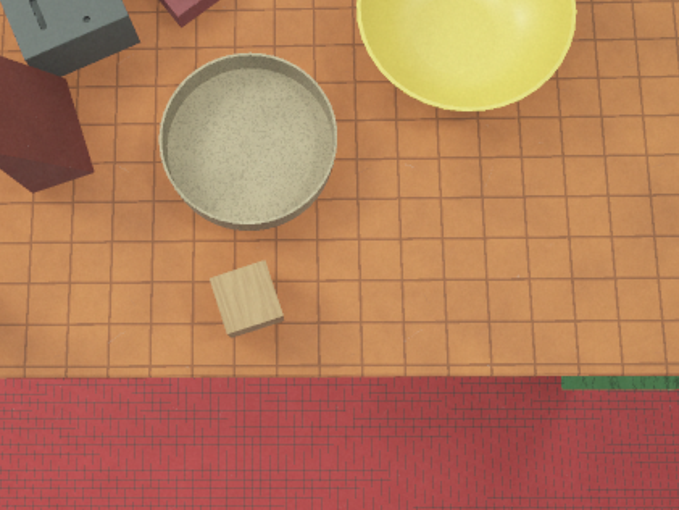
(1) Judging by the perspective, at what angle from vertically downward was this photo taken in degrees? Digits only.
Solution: 10
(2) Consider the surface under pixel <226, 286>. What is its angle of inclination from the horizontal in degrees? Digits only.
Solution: 0
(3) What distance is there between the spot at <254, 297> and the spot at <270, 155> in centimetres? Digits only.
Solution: 13.0
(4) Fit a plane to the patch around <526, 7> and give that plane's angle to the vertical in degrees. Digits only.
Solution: 47
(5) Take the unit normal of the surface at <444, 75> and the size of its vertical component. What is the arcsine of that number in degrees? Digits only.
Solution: 83
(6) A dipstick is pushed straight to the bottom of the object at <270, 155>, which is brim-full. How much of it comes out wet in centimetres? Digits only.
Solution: 2.6
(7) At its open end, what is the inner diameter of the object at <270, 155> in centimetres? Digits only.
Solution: 13.9
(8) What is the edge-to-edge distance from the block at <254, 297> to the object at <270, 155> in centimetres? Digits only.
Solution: 3.2
